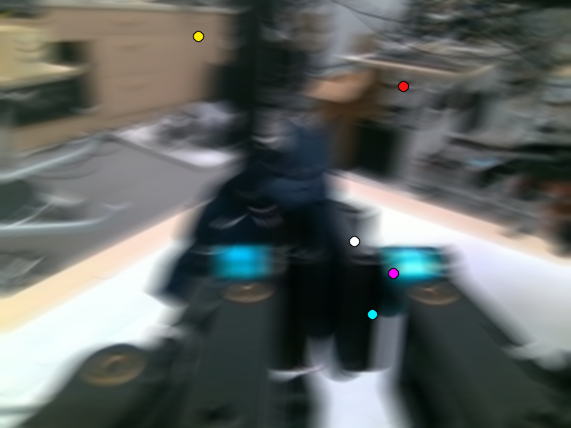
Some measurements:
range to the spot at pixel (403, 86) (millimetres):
4418
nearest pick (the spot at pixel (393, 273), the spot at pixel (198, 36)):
spot at pixel (393, 273)
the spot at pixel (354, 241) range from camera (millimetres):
90
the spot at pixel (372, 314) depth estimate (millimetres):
84
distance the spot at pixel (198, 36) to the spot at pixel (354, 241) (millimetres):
3524
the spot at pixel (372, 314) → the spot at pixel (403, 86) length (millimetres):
4767
